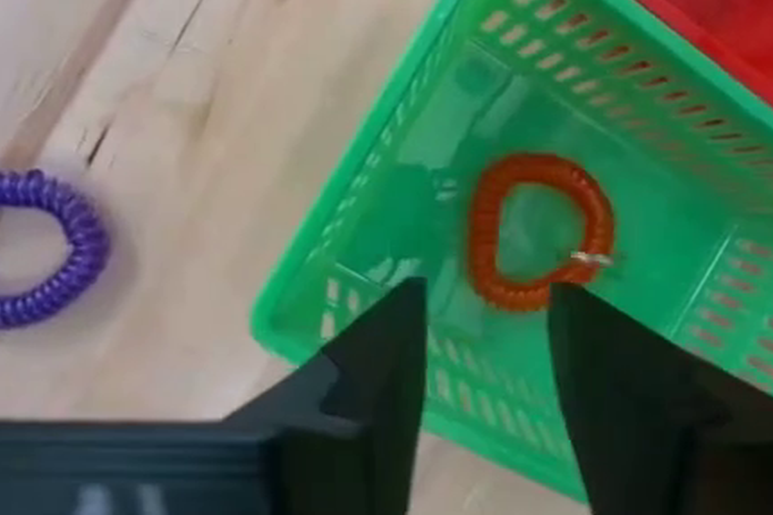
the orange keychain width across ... 4.9 cm.
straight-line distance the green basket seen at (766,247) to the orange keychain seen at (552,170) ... 8.1 cm.
